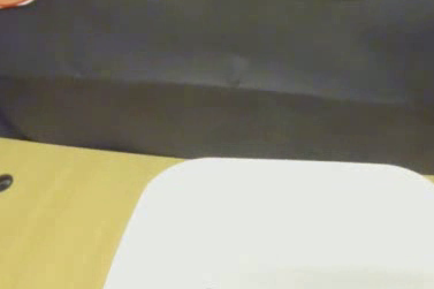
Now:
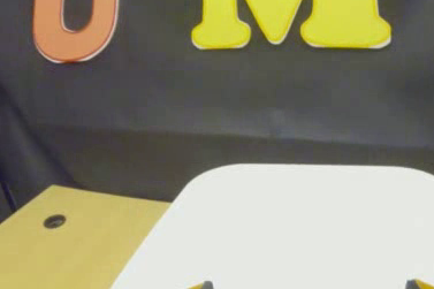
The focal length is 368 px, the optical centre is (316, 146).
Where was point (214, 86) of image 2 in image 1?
[167, 31]
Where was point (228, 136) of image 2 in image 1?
[184, 85]
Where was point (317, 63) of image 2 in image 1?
[286, 9]
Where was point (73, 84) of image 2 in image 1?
[11, 30]
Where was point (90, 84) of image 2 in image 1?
[30, 29]
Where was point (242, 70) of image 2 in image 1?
[199, 14]
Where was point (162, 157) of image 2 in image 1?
[111, 104]
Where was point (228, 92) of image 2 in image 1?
[183, 38]
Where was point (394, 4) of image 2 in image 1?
out of view
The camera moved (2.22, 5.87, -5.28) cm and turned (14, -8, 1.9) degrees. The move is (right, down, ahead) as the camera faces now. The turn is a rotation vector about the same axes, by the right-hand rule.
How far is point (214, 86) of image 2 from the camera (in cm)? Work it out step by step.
Match in image 1: (167, 31)
Lens distortion: too large to triangulate
Depth ~ 63.6 cm
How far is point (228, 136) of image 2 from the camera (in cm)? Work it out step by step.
Match in image 1: (184, 85)
Lens distortion: too large to triangulate
Depth ~ 66.7 cm
